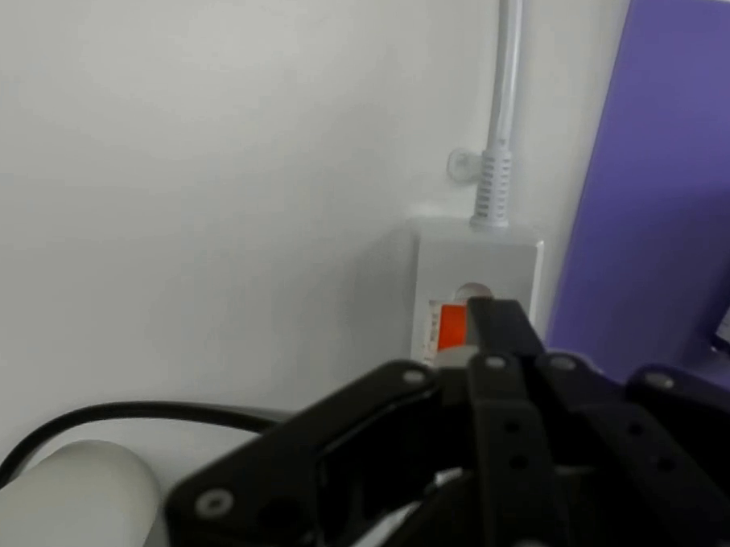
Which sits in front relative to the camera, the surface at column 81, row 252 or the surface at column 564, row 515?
surface at column 564, row 515

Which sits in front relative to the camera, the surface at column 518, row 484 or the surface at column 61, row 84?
surface at column 518, row 484

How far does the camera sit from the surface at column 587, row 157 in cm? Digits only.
24.2

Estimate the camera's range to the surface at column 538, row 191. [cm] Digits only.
24.7

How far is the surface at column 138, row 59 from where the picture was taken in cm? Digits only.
24.6

